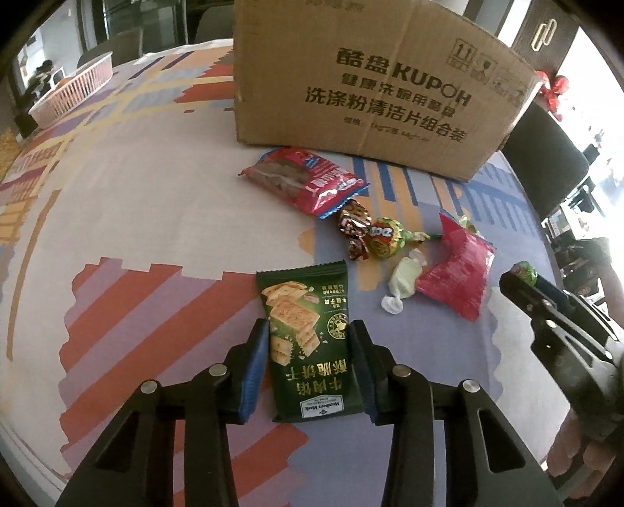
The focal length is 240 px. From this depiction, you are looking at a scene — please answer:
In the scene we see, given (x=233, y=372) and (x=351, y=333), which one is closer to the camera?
(x=233, y=372)

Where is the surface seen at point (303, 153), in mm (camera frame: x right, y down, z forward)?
(-5, -86, 170)

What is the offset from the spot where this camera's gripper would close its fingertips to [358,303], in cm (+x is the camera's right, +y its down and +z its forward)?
(3.0, -1.2, 0.9)

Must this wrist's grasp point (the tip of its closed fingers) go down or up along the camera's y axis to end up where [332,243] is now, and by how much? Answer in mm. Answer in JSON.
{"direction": "up", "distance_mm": 49}

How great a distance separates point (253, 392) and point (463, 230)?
15.5cm

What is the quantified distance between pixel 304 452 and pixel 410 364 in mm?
79

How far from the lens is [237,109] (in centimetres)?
14.4

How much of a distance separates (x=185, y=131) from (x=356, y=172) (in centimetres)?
17.0

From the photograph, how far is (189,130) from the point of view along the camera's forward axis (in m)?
0.189

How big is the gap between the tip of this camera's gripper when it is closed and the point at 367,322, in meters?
0.035

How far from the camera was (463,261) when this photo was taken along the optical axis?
0.127 meters

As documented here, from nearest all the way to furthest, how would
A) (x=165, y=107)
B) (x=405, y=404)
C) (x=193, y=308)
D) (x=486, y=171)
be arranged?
(x=405, y=404), (x=193, y=308), (x=165, y=107), (x=486, y=171)

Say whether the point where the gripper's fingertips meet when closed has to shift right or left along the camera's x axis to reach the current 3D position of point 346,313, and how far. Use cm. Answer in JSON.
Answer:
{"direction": "right", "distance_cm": 1.9}

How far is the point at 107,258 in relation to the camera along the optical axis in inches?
5.02

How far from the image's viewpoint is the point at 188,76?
0.830 ft

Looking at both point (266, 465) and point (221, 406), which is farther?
point (266, 465)

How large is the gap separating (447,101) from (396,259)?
12.7cm

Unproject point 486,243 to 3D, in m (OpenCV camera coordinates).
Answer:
(0.126, -0.015, 0.136)

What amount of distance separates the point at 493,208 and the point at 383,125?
0.160 meters

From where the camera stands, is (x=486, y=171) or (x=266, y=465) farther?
(x=486, y=171)

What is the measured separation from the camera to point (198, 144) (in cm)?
18.0

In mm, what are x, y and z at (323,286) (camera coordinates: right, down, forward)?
(8, 11, 123)

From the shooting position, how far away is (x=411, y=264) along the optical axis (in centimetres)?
14.3

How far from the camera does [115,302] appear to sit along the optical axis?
117mm

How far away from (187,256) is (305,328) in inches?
3.43

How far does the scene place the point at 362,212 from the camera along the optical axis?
14.7cm

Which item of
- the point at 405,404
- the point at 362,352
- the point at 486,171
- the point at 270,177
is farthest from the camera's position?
the point at 486,171
